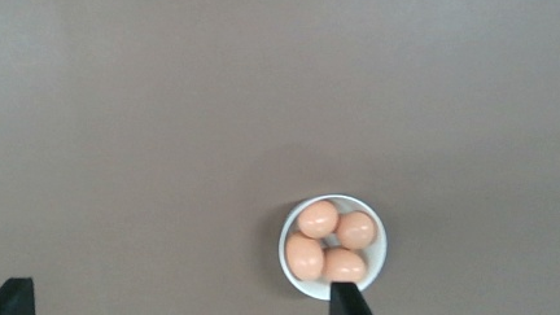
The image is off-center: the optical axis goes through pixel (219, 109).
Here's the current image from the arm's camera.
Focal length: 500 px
The camera defines the axes x right, y down, z forward. What's the position of the brown egg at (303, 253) relative to it in metres?
Answer:
(0.092, 0.157, 0.546)
